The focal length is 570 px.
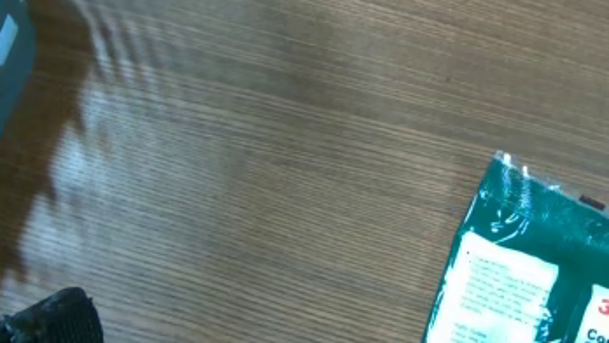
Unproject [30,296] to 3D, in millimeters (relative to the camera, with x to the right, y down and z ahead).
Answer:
(-125, 57, 293)

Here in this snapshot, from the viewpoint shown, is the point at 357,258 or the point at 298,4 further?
the point at 298,4

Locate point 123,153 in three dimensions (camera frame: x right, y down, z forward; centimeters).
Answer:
(-9.0, -1.0, 30.7)

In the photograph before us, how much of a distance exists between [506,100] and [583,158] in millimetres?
56

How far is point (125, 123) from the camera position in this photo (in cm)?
30.9

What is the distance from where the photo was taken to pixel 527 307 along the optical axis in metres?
0.279

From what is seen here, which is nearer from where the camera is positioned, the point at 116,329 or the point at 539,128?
the point at 116,329

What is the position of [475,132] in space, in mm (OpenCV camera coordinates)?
(96, -22, 310)

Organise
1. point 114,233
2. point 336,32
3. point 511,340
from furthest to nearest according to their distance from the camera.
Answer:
point 336,32 > point 114,233 > point 511,340

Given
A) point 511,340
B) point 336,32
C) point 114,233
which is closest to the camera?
point 511,340

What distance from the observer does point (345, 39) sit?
320 mm

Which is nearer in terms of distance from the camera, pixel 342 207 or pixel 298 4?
pixel 342 207

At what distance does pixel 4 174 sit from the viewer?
304mm

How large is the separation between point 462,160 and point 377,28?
9.0 centimetres

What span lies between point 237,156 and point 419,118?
100mm

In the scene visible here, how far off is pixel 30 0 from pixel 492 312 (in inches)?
11.48

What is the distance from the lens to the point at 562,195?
0.296 m

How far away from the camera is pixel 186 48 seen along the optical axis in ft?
1.043

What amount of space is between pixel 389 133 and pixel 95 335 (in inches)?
8.96

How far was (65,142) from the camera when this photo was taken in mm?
307

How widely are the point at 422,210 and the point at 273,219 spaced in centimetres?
7.8

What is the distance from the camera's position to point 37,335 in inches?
3.39

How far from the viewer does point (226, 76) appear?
31.5 centimetres
